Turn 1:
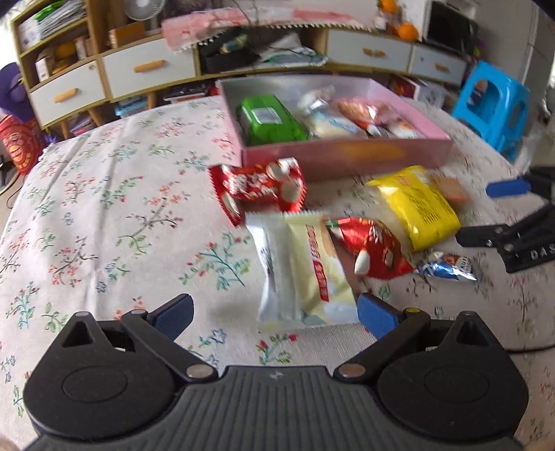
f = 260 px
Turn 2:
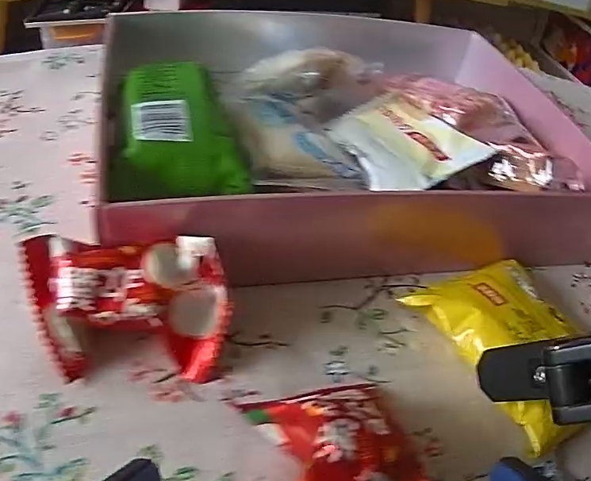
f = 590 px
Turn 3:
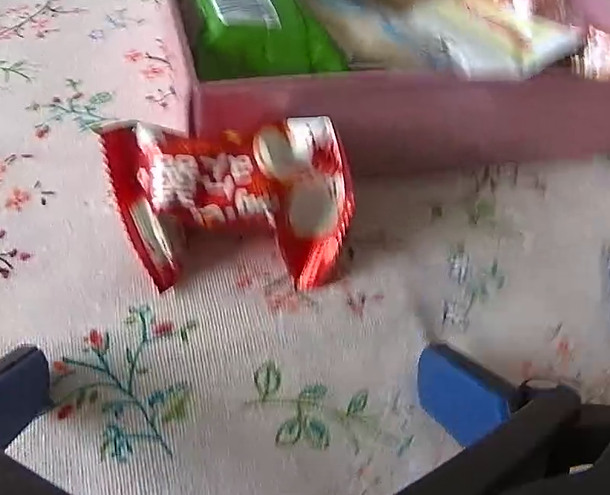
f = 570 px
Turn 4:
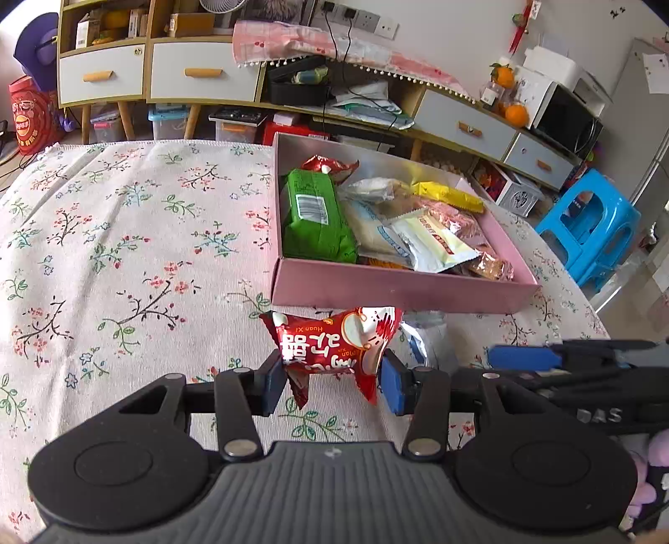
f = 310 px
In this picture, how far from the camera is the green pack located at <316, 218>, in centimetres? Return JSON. {"result_cm": 21.5}
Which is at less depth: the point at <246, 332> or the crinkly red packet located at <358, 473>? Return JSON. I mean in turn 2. {"result": "crinkly red packet located at <358, 473>"}
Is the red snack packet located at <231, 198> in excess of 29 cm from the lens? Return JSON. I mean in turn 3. {"result": false}
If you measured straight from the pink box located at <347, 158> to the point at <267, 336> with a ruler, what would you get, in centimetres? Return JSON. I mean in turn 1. {"result_cm": 16.7}
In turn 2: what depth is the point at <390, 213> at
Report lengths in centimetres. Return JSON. {"result_cm": 22.5}
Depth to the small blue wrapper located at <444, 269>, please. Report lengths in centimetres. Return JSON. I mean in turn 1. {"result_cm": 15.9}
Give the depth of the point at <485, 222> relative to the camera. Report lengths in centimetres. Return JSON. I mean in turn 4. {"result_cm": 33.5}
